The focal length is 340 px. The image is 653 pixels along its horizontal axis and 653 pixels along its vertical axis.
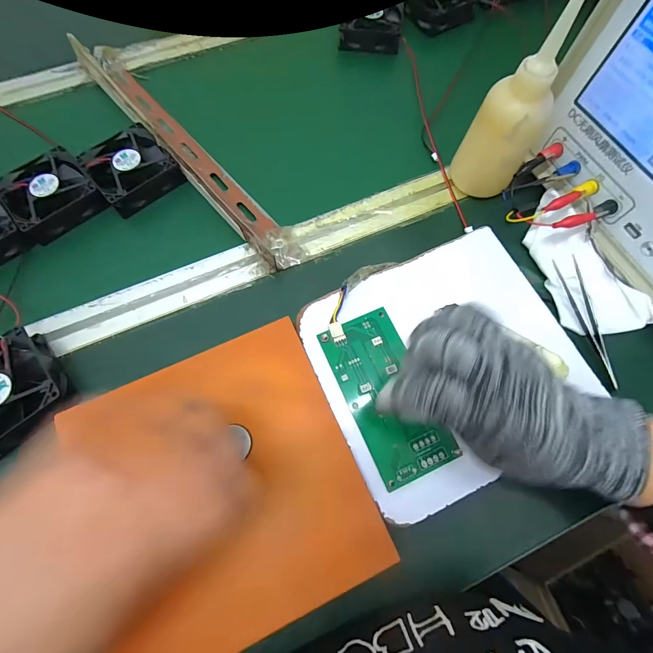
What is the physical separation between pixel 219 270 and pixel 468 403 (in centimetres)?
25.9

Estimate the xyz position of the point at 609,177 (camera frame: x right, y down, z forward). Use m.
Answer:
(0.249, -0.131, 0.297)

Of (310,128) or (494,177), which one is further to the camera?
(310,128)

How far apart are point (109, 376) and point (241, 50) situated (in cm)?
46.1

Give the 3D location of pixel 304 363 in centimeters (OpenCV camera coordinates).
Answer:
(-1.8, 3.1, 28.1)

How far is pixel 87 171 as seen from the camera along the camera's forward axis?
0.353 metres

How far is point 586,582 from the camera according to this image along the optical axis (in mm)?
717

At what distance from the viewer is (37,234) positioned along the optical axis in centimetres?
33.3

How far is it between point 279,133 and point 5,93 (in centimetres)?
33.4

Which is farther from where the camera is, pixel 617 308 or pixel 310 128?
pixel 310 128

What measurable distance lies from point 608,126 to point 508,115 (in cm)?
8.2

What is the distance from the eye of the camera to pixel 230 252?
34.1 cm

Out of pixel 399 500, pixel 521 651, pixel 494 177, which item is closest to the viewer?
pixel 521 651

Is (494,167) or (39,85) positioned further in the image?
(39,85)

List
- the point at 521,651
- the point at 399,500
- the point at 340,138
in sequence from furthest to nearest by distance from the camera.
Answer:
the point at 340,138 → the point at 399,500 → the point at 521,651

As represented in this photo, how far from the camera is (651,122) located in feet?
0.845

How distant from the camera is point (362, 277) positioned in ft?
1.017

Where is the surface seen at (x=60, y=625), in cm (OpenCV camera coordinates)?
(-10.0, 11.2, 12.6)

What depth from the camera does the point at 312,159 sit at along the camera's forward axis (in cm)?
54.3

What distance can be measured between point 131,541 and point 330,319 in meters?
0.199

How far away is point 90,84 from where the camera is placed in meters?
0.429

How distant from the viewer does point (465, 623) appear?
194 millimetres

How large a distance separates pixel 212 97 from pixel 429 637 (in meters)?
0.604
